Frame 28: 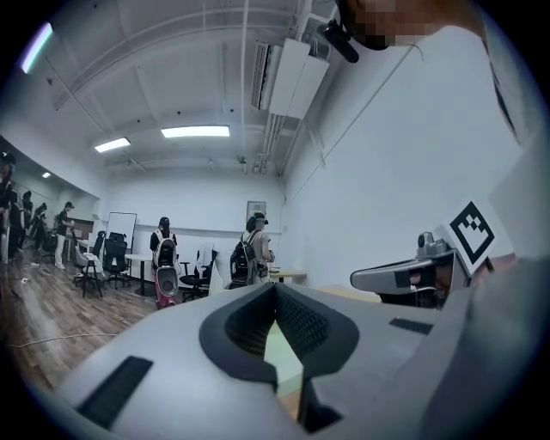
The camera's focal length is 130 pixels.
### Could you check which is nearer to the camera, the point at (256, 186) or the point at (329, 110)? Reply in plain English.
Looking at the point at (256, 186) and the point at (329, 110), what sits nearer the lens is the point at (329, 110).

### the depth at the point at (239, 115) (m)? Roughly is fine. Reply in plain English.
Measured from the camera, the point at (239, 115) is 2.1 m away.

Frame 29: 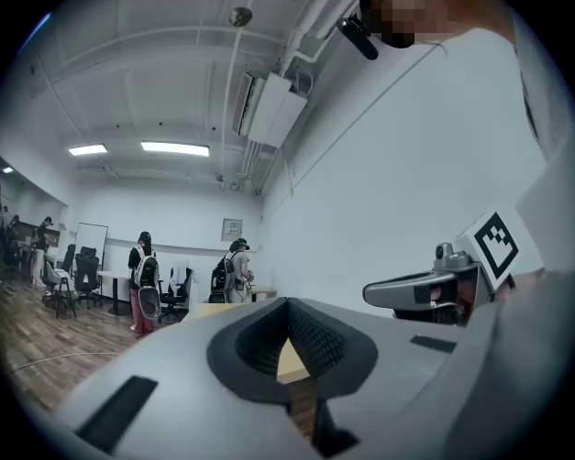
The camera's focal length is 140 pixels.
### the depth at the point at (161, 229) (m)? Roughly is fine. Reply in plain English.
The z-distance from the camera to the point at (161, 229) is 2.6 m.

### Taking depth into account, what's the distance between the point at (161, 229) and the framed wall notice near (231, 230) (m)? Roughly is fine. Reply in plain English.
As the crow flies, the point at (161, 229) to the framed wall notice near (231, 230) is 1.7 m.

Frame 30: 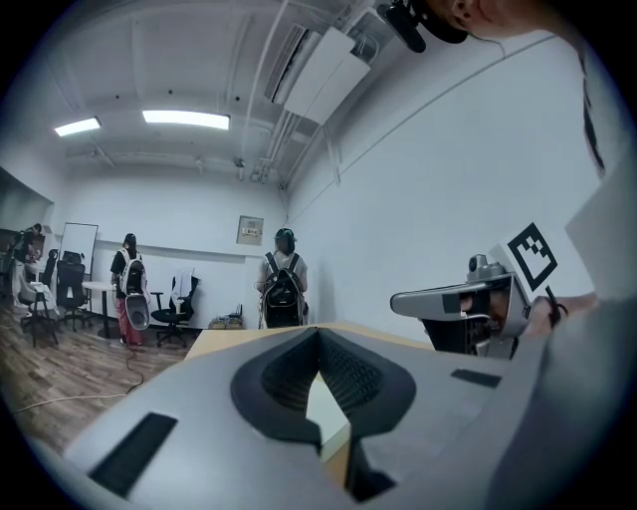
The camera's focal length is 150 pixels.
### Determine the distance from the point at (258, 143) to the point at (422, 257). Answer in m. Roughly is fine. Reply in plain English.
From the point at (258, 143) to the point at (422, 257) it is 2.9 m.

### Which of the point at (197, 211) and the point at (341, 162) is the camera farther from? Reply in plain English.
Between the point at (197, 211) and the point at (341, 162), the one lying at greater depth is the point at (197, 211).

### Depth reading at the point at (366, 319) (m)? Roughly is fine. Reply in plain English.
The point at (366, 319) has a depth from the camera of 1.0 m.

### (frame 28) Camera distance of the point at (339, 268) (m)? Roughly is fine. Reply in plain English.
The point at (339, 268) has a depth from the camera of 1.1 m.

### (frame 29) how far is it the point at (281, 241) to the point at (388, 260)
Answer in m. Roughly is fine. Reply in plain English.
As the crow flies, the point at (281, 241) to the point at (388, 260) is 1.6 m.

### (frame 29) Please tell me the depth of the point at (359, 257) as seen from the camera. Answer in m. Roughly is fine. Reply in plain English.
The estimated depth of the point at (359, 257) from the camera is 0.9 m.

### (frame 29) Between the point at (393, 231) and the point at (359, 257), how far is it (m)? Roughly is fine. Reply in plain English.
A straight line from the point at (359, 257) to the point at (393, 231) would be 0.3 m long.

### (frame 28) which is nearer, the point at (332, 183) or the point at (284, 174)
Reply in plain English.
Between the point at (332, 183) and the point at (284, 174), the one closer to the camera is the point at (332, 183).

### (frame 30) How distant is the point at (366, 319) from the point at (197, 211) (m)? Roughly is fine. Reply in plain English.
The actual distance between the point at (197, 211) and the point at (366, 319) is close to 3.2 m.

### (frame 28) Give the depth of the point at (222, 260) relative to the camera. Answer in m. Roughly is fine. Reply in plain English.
The photo places the point at (222, 260) at a depth of 2.8 m.

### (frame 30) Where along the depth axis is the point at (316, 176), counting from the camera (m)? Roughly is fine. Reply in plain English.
The distance from the camera to the point at (316, 176) is 2.1 m.

